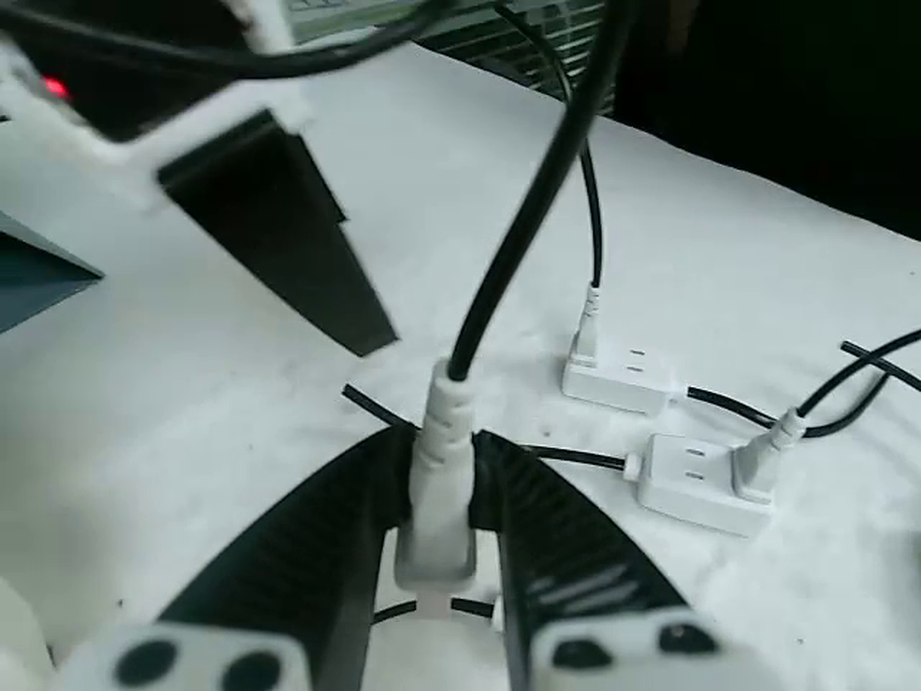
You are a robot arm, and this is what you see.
### Does the white plug @ (436,546) measure less than 22 mm from side to side? Yes or no?
Yes

### Depth estimate for the white plug @ (436,546), please.
Around 126 mm

